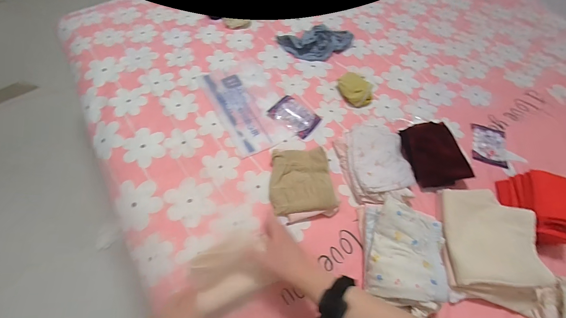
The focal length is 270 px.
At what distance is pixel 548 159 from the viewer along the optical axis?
0.592m

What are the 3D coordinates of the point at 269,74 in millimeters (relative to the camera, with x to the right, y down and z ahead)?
(-35, -222, 703)

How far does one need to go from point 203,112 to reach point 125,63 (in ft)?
0.846

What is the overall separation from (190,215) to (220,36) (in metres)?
0.513

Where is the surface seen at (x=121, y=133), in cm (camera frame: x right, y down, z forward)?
(-35.2, -5.5, 58.6)

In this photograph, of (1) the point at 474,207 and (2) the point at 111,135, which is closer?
(1) the point at 474,207

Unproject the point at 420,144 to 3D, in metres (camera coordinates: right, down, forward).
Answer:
(0.302, -0.032, 0.590)

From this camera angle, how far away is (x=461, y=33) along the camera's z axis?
0.808m

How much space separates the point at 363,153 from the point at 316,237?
0.677ft

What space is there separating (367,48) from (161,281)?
2.515 ft

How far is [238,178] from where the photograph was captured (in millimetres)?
555

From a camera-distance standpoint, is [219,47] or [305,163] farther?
[219,47]

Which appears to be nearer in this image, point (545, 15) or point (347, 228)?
point (347, 228)

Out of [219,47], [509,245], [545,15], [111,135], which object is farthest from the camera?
[545,15]

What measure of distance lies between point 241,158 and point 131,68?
379 mm

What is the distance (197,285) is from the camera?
406mm

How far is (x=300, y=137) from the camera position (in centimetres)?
61.5

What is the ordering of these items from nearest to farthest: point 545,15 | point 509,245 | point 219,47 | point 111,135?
point 509,245 → point 111,135 → point 219,47 → point 545,15

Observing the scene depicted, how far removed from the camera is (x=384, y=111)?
0.669 metres

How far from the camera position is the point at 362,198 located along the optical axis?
53.3 cm

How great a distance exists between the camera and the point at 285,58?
0.735m

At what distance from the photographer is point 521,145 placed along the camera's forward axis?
0.646 metres

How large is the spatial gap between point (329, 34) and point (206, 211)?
0.568m
